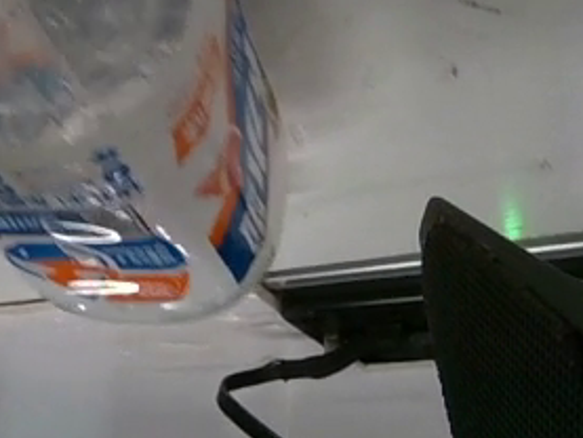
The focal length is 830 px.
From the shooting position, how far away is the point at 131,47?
12.2 cm

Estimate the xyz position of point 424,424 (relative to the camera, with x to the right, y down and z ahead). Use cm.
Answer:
(8.7, 13.5, 57.9)

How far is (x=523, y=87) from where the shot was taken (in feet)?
0.701

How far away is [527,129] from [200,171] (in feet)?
0.383

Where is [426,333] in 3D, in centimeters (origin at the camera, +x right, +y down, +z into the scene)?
(5.9, 5.0, 38.2)

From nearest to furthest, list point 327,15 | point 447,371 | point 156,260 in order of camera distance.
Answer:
point 447,371
point 156,260
point 327,15

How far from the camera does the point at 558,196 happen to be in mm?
267

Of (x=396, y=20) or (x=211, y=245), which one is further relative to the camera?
(x=396, y=20)

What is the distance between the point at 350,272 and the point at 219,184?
0.187m

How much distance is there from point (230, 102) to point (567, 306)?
80mm

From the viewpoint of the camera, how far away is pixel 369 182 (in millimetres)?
267

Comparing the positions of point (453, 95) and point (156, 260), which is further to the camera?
point (453, 95)

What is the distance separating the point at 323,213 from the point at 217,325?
0.412ft

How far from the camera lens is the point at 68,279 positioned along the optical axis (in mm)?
180

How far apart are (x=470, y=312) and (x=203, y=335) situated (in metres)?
0.303

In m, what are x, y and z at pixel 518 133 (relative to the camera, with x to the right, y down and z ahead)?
(0.063, -0.024, 0.234)

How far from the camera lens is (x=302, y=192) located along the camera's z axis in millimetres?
277

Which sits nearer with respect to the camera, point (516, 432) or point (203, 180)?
point (516, 432)

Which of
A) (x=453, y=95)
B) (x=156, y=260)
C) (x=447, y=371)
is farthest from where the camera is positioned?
(x=453, y=95)

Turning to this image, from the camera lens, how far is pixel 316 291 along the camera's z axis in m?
0.353

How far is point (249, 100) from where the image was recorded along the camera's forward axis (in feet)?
0.566

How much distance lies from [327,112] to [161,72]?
107mm

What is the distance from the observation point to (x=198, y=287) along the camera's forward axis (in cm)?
18.1
